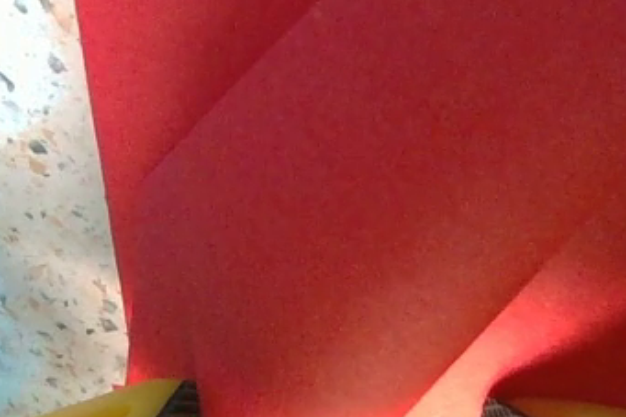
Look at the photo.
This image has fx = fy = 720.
Q: What's the left-right and up-down distance between where the gripper is pointing and the red paper sheet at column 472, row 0?
A: Right 1.0 cm; up 5.5 cm
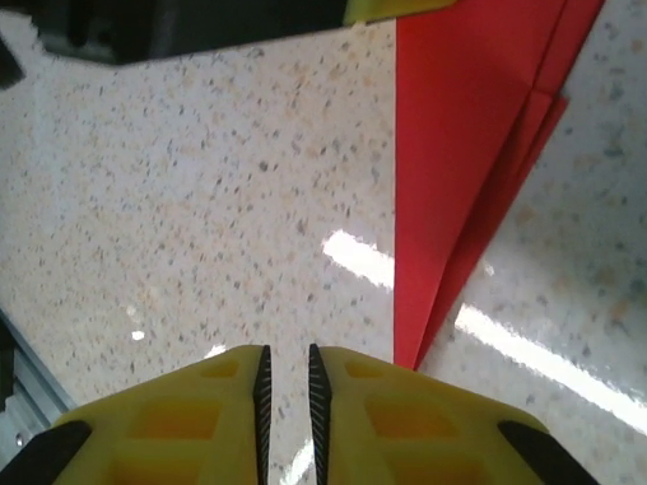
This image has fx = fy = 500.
Q: What's the left-right and up-down distance between where the gripper is pointing and the red paper sheet at column 483, row 64?
A: Right 4.4 cm; up 4.7 cm
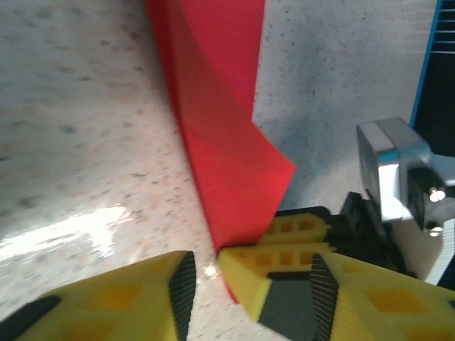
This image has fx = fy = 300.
Q: What's the left-right and up-down distance between where the gripper is pointing and the red paper sheet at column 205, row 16?
A: Left 2.2 cm; up 6.7 cm
